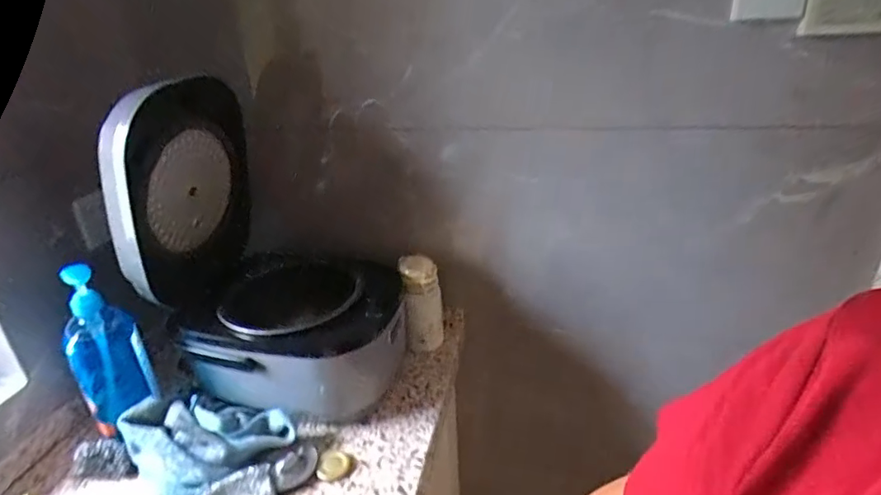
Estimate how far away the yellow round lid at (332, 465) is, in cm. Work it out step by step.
Opposite edges: (317, 465), (353, 465)
Physical size: about 5.2 cm
Size in the image = 353 - 317 = 36 px
Focal length: about 510 px
Depth = focal length * physical size / size in the image = 510 * 5.2 / 36 = 73.7 cm
